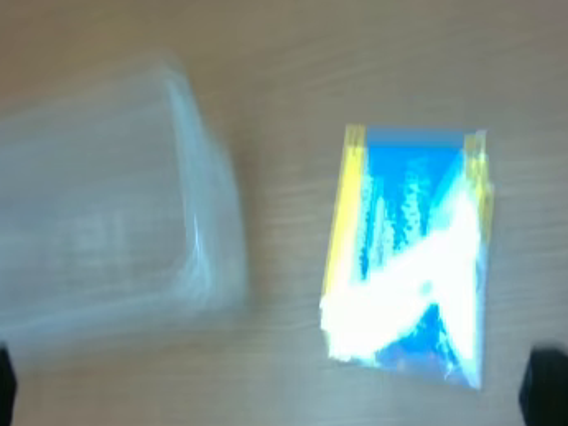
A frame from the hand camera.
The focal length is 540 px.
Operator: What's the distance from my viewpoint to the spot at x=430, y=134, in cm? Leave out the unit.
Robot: 34.5
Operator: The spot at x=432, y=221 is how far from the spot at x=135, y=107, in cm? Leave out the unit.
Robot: 22.5
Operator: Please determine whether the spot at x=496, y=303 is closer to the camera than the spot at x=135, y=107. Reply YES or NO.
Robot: YES.
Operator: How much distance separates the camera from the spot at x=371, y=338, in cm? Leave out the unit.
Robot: 31.2
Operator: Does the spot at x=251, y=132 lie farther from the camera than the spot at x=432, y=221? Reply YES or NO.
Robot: YES.
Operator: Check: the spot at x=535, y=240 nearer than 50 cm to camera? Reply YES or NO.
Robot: YES.
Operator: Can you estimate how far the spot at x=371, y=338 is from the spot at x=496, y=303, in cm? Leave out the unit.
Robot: 7.3
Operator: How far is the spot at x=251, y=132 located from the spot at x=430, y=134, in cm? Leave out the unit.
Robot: 12.4
